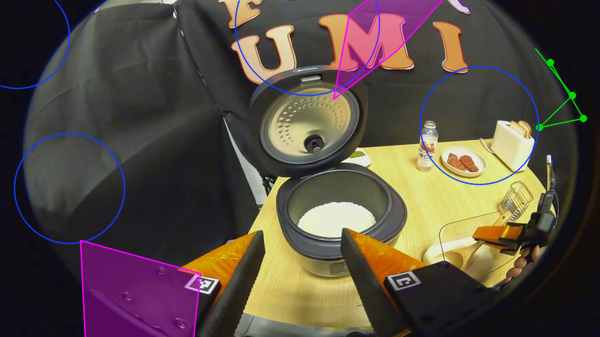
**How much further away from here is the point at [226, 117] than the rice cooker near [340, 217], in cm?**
54.9 cm

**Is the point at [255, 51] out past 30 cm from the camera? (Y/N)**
Y

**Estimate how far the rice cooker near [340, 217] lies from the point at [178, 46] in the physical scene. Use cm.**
110.4 cm

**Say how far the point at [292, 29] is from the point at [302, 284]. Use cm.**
93.0 cm

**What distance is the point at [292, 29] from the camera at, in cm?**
53.4 cm

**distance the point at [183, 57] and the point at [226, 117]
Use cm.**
47.3 cm

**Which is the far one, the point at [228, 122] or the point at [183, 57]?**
the point at [228, 122]

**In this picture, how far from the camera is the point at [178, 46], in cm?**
58.0 cm

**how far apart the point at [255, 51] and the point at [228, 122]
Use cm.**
48.4 cm

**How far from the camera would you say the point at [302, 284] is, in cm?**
31.0 cm

